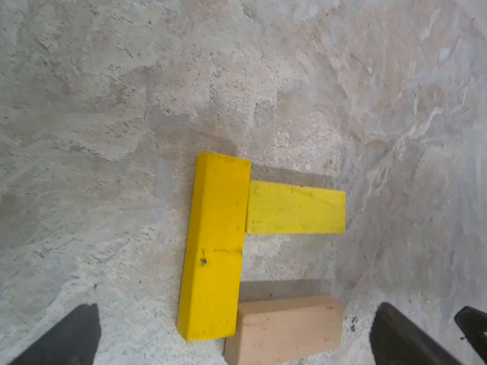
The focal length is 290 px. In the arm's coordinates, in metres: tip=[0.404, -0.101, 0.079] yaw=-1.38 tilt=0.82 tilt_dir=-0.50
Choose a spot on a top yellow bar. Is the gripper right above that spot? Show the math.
Top yellow bar: at (287, 209)
Where the gripper would land: (164, 270)
Offset right in the image ≈ 0.069 m
Offset up in the image ≈ 0.026 m
Image right, in the arm's axes = (cos(yaw), sin(yaw)) = (cos(-1.38), sin(-1.38)) = (0.190, -0.982)
Image up, in the arm's axes = (-sin(yaw), cos(yaw)) = (0.982, 0.190)
Move = offset right × image right + offset up × image up = 0.069 × (0.190, -0.982) + 0.026 × (0.982, 0.190) = (0.039, -0.063) m
Goal = tip + move = (0.404, -0.101) + (0.039, -0.063) = (0.443, -0.164) m
Distance to move = √(0.039² + (-0.063)²) = 0.074 m
Lined up (within 0.02 m)? 0.074 ≥ 0.02, so no
